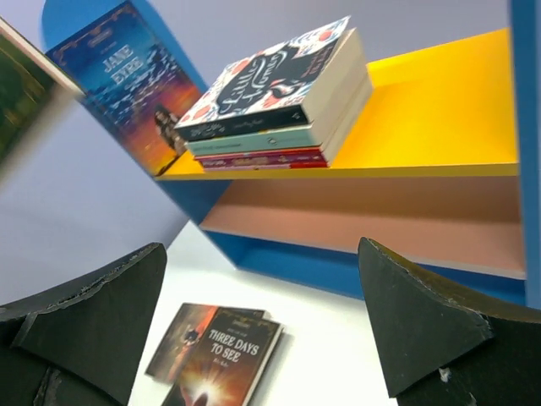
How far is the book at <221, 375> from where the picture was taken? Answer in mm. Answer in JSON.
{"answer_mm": 502}

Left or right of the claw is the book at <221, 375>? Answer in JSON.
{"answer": "left"}

